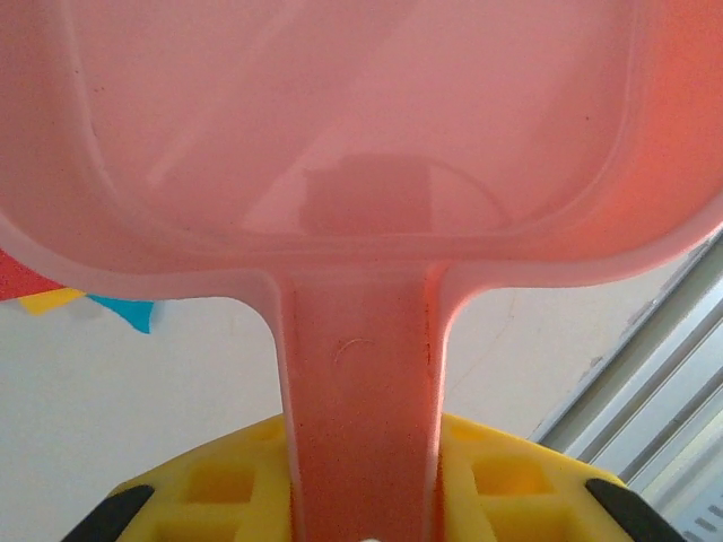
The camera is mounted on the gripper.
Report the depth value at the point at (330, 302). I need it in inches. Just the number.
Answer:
2.6
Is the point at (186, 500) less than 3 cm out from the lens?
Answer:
Nope
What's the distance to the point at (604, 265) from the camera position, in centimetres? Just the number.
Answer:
6.4
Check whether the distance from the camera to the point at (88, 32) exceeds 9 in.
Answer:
Nope
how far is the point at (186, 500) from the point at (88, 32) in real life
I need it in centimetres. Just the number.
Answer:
9.3
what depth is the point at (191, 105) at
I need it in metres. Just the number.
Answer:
0.095
